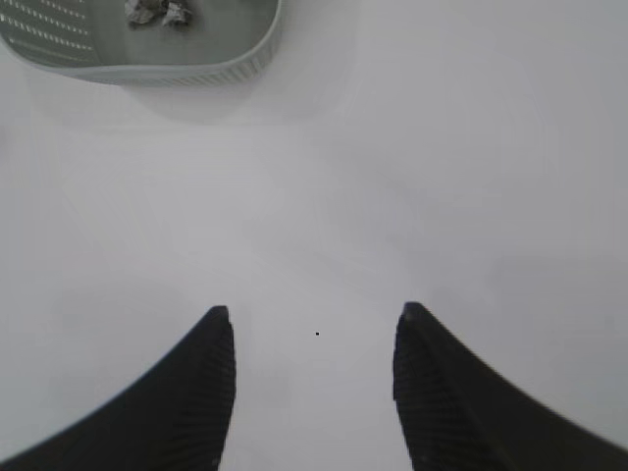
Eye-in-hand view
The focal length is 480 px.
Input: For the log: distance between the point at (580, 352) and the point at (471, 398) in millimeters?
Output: The distance is about 315 millimetres.
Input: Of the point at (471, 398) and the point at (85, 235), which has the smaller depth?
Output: The point at (471, 398) is nearer the lens.
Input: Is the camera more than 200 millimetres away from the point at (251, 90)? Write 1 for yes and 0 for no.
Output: 1
